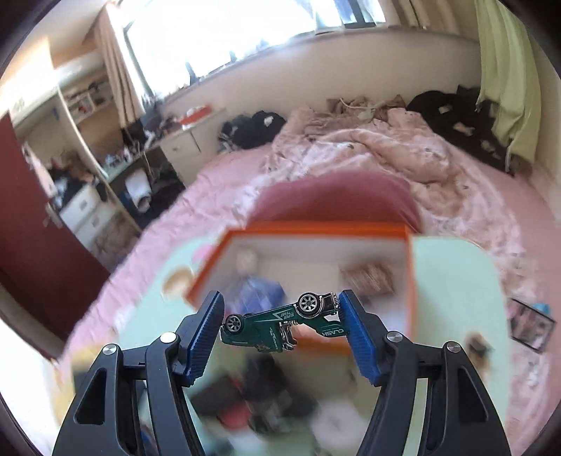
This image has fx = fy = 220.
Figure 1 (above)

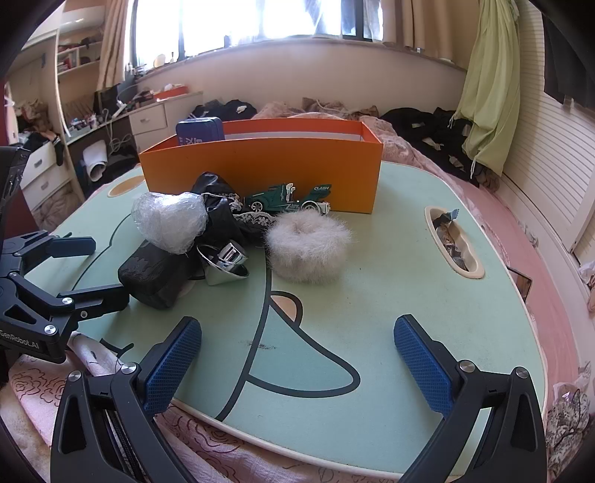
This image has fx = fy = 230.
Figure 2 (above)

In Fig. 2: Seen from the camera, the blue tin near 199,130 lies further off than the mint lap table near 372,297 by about 0.07 m.
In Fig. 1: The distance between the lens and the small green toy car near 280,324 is 0.11 m.
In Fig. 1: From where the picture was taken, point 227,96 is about 1.17 m away.
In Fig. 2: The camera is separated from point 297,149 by 0.18 m.
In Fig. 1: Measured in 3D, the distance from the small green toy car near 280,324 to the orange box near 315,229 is 0.16 m.
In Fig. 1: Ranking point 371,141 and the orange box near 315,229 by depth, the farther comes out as point 371,141.
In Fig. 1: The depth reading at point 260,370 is 0.20 m.
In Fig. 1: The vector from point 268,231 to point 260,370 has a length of 0.17 m.
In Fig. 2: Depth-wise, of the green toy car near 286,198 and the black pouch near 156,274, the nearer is the black pouch.
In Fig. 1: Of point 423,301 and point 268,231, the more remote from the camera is point 268,231.
